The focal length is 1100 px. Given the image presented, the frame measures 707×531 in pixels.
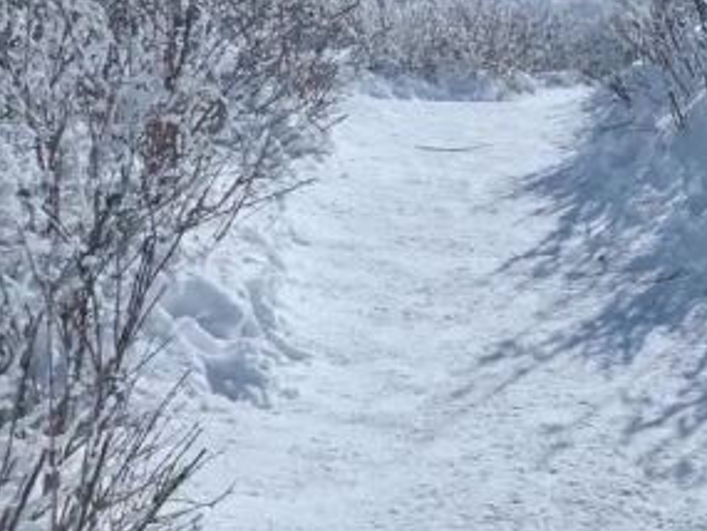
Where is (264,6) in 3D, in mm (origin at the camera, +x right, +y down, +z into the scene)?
(-609, -1793, 7655)

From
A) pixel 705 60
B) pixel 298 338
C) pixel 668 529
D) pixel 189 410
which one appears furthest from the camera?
pixel 705 60

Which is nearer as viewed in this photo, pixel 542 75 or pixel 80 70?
pixel 80 70

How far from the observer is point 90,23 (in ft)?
13.7

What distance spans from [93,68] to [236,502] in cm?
149

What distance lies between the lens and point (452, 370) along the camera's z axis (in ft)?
15.1

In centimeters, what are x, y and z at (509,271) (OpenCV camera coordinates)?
(84, 3, 588)

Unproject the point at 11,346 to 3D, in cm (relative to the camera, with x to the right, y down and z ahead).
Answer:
(-80, 19, 274)

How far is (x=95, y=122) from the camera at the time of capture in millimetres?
3720

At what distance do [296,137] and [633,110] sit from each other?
124 inches

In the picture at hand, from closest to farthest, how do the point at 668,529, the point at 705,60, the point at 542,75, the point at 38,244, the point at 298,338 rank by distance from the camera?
the point at 38,244, the point at 668,529, the point at 298,338, the point at 705,60, the point at 542,75

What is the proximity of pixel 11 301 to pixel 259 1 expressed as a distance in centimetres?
645

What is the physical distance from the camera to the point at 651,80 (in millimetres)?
9436

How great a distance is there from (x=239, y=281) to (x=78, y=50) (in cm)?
142

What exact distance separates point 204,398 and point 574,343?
161cm

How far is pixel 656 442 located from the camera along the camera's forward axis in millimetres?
3781

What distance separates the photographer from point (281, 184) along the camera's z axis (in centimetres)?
696

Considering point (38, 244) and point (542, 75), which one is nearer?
point (38, 244)

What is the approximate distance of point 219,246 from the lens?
5.48m

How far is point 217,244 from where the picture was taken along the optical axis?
5346mm

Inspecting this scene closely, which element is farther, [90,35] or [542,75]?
[542,75]

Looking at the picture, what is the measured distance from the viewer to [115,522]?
9.52 feet

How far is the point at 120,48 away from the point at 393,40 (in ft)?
45.3
